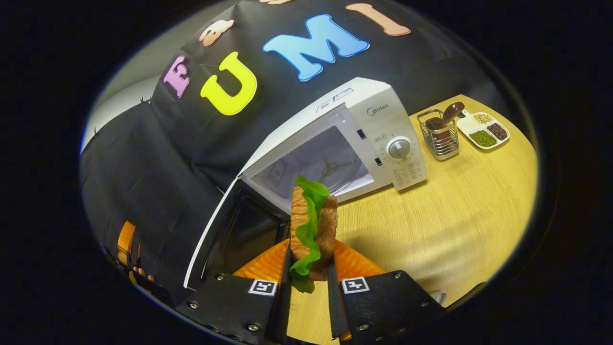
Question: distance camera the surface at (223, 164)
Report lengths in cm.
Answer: approximately 77.5 centimetres

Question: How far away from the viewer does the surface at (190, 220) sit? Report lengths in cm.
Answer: approximately 93.3 centimetres

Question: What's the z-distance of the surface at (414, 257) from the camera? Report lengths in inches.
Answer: approximately 7.0 inches

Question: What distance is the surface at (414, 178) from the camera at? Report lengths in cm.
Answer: approximately 26.4 centimetres

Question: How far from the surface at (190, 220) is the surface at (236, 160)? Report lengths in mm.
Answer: approximately 788 millimetres

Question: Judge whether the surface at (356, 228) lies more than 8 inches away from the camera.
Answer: yep

